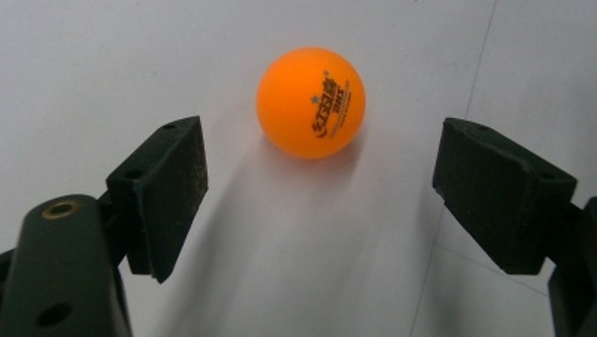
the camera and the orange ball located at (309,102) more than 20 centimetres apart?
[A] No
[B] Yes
A
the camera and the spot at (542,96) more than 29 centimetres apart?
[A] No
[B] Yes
A
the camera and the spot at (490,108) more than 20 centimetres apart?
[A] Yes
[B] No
B
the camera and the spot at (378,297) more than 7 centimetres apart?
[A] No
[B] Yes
B
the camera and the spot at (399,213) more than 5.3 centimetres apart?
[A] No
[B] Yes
B
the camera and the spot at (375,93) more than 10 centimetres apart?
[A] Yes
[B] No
A
